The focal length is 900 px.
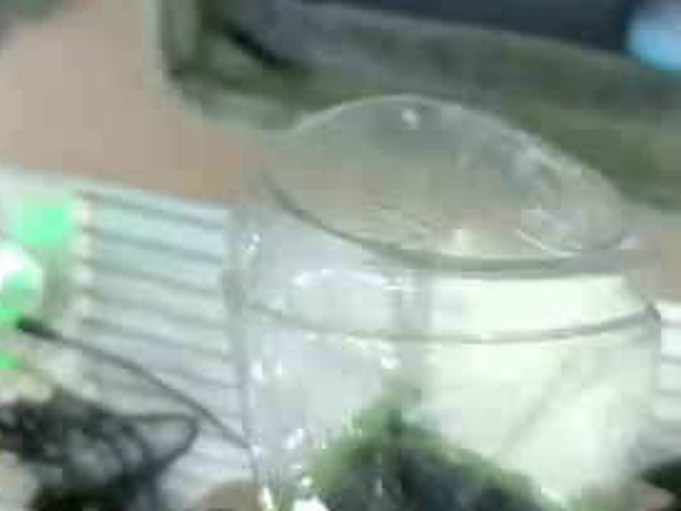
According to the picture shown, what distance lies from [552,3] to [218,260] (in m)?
0.36

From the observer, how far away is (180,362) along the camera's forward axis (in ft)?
2.33

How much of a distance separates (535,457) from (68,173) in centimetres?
38.7

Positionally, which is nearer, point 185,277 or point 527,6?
point 527,6

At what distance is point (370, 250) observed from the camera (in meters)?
0.13

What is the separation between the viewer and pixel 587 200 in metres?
0.14

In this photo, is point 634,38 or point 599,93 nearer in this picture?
point 634,38

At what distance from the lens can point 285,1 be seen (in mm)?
382

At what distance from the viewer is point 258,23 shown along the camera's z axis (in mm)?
385

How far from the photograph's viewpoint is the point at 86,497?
125mm

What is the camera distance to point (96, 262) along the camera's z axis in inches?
26.57

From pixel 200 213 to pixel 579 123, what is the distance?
0.33 metres

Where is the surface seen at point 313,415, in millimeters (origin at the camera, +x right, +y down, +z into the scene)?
(-4, 22, 126)

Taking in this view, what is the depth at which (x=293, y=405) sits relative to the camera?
0.418 feet

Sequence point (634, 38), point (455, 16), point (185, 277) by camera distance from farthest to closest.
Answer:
1. point (185, 277)
2. point (455, 16)
3. point (634, 38)

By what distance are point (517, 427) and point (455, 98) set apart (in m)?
0.28

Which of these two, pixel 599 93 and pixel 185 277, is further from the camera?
pixel 185 277

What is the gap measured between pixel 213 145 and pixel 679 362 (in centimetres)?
38.5

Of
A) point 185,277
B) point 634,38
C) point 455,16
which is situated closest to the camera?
point 634,38

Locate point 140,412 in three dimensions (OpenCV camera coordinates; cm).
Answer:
(-16.7, 13.3, 74.7)

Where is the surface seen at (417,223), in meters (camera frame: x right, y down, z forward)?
(0.011, -0.005, 0.136)

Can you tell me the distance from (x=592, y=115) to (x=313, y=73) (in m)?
0.12

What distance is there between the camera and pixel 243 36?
384mm
